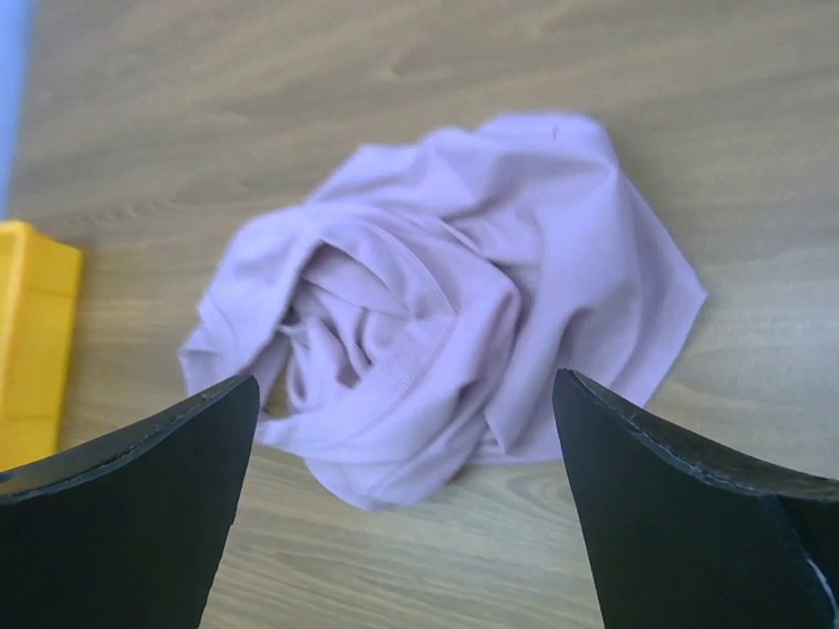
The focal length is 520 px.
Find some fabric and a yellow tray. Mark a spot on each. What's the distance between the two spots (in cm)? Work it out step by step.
Fabric: at (462, 265), depth ≈ 28.9 cm
Yellow tray: at (39, 267), depth ≈ 48.9 cm
Difference in the image plane ≈ 38.8 cm
Depth difference = 48.9 - 28.9 = 20.0 cm
Distance = √(difference in the image plane² + depth difference²) = √(38.8² + 20.0²) = 43.7 cm
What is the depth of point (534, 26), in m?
0.32
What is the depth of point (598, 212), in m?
0.23
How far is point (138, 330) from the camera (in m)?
0.47
